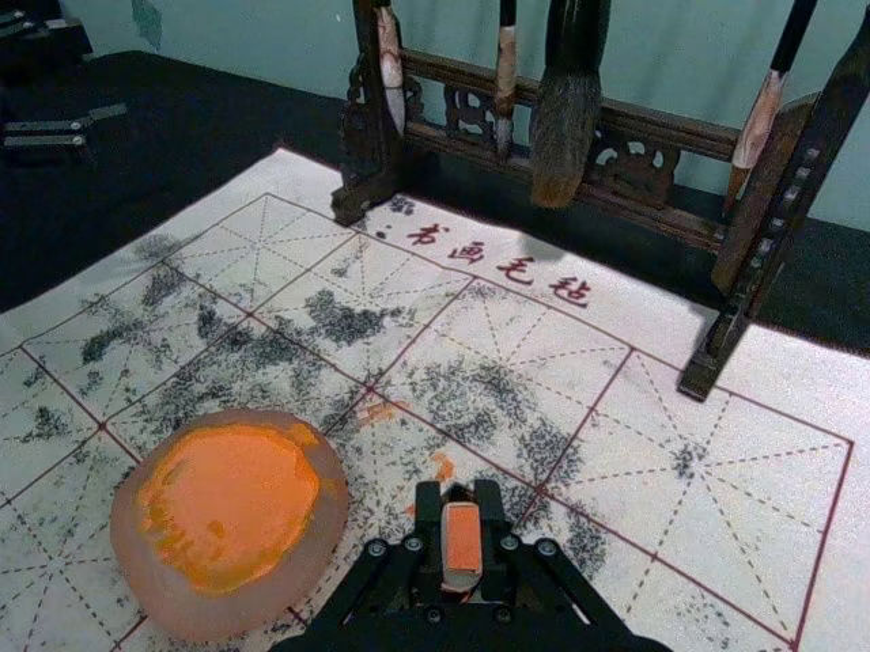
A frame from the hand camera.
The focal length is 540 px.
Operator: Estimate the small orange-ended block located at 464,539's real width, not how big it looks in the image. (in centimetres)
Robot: Approximately 1.0 cm.
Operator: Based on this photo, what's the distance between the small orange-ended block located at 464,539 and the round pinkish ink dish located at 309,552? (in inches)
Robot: About 3.7 in apart.
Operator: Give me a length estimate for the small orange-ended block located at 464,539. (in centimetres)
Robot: Approximately 2.3 cm.
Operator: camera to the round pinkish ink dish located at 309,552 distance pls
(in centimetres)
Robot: Around 20.7 cm.
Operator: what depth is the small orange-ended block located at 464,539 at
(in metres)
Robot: Looks like 0.138 m.
